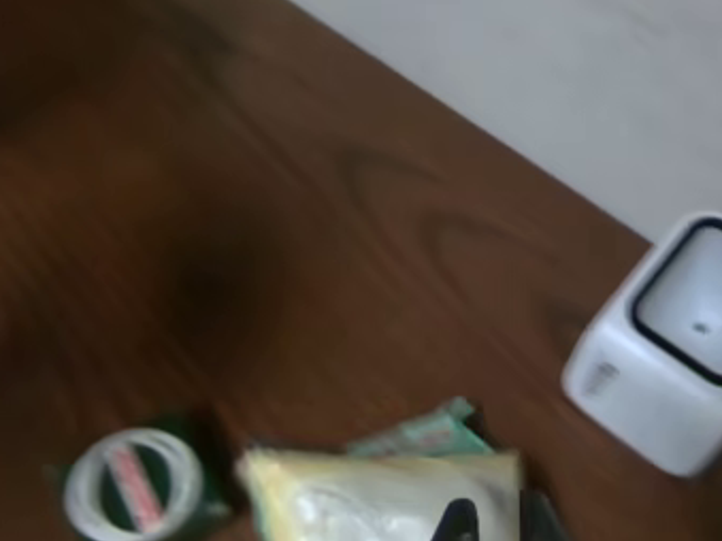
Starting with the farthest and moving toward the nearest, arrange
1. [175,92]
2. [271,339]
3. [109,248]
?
[175,92], [109,248], [271,339]

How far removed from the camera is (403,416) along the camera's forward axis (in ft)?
1.272

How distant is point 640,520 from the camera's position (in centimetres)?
34.5

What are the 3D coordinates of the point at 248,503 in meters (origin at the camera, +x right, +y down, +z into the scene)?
(-0.056, 0.119, 0.360)

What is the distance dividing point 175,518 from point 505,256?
257 millimetres

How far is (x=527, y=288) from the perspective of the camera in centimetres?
44.4

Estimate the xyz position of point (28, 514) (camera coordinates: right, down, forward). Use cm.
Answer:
(-15.9, 11.9, 36.0)

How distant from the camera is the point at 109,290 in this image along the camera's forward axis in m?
0.446

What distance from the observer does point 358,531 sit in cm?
32.3

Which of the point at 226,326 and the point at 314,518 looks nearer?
the point at 314,518

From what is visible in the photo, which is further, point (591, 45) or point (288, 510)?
point (591, 45)

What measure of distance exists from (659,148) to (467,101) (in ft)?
0.550

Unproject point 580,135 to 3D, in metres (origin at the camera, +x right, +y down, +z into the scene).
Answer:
(0.154, -0.095, 0.472)

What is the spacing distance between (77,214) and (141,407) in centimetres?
15.6

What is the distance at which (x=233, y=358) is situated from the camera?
1.357 feet

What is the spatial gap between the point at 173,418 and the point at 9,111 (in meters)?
0.307

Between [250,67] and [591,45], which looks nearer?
[591,45]

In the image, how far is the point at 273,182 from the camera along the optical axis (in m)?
0.506

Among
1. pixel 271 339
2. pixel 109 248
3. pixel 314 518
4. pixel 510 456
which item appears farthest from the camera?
pixel 109 248

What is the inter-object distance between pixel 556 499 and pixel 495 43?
12.45 inches

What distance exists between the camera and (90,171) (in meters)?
0.512

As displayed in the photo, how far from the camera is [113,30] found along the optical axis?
0.618m

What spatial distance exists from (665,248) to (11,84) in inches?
19.24
